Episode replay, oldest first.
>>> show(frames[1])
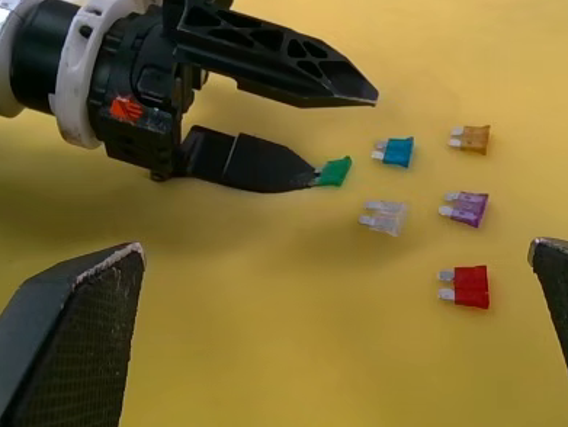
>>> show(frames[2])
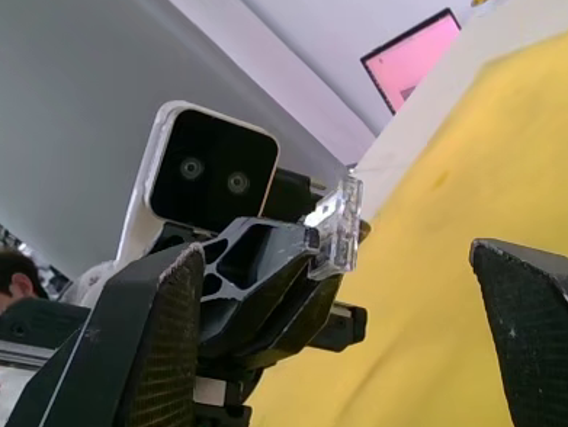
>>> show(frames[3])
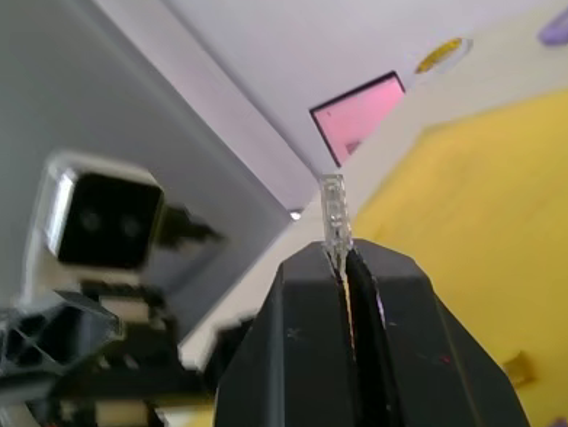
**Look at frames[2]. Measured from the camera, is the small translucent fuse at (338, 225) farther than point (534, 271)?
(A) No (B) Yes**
B

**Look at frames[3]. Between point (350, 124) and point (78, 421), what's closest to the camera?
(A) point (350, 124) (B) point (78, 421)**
B

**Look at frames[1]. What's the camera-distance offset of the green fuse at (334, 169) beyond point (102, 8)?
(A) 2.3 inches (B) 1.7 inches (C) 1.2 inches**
A

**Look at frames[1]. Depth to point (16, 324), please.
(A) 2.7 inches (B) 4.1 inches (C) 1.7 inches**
A

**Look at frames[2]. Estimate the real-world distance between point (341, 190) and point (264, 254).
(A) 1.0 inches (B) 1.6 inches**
A

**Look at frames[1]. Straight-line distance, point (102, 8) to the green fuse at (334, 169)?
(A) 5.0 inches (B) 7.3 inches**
A

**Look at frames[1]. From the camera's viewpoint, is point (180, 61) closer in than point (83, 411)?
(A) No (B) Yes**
A

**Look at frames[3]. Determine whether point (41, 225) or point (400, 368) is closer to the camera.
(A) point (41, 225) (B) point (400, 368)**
B

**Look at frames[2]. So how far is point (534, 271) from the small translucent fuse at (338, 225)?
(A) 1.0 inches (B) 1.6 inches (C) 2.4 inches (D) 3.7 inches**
B

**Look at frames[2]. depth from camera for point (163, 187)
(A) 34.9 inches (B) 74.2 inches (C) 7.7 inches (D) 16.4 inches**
C

